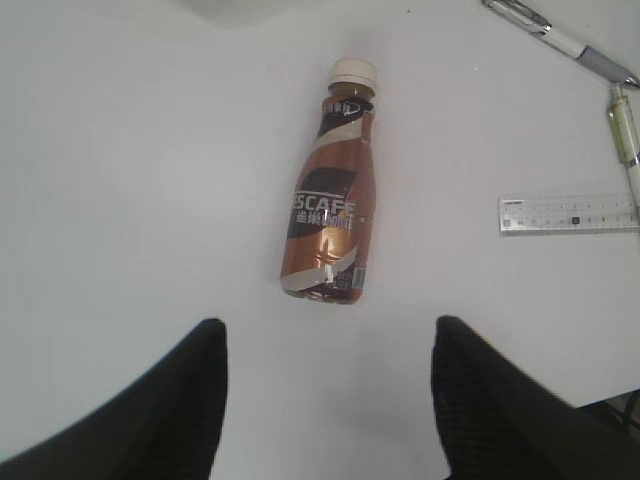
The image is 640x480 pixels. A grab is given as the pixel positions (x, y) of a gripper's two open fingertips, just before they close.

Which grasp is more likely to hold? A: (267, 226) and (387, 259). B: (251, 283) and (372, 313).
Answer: A

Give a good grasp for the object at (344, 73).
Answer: [[284, 172], [391, 190]]

